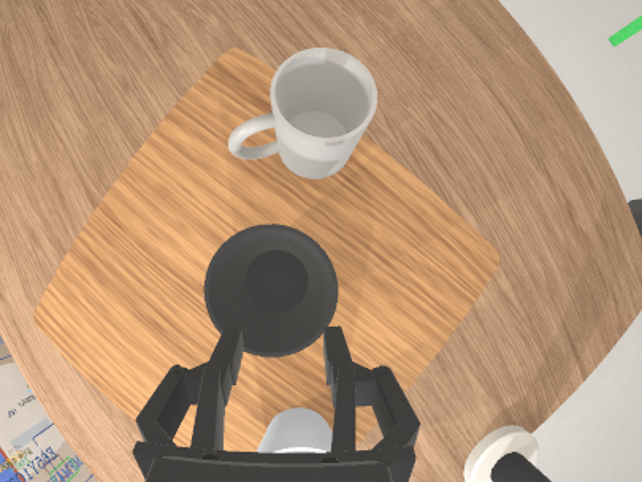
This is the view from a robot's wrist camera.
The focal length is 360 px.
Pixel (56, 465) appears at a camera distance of 15.8 inches.
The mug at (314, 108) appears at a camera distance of 12.2 inches.
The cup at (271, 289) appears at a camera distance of 12.1 inches.
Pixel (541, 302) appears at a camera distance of 13.1 inches.
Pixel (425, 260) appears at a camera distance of 12.7 inches.
